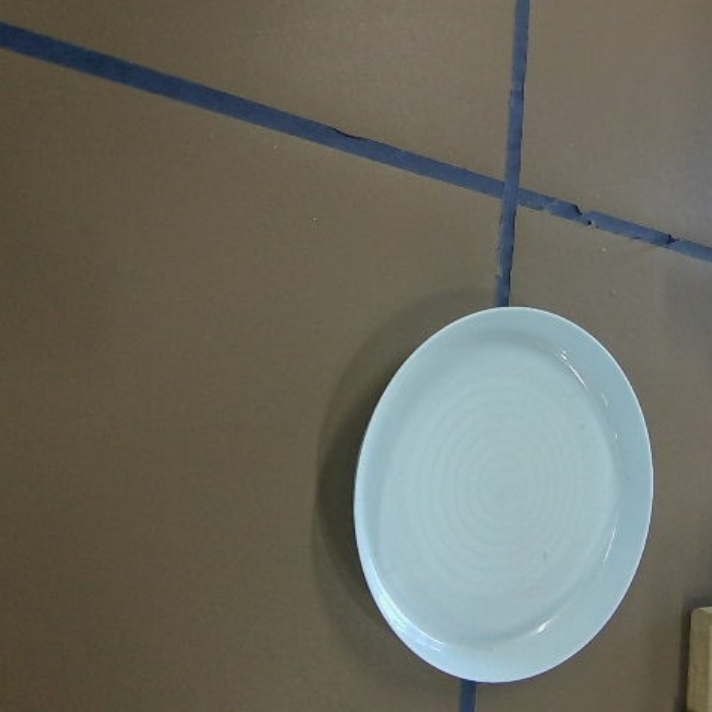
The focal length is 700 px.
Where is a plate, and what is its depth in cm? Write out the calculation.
Location: (503, 485)
Edge pixels: (503, 309), (503, 681)
Span in pixels = 681 − 309 = 372 px
True span ≈ 18.8 cm
Depth = focal length × true span / span in pixels = 700 × 18.8 / 372 = 35.4 cm
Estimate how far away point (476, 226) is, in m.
0.376
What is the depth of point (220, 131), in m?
0.307
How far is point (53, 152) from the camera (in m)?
0.272
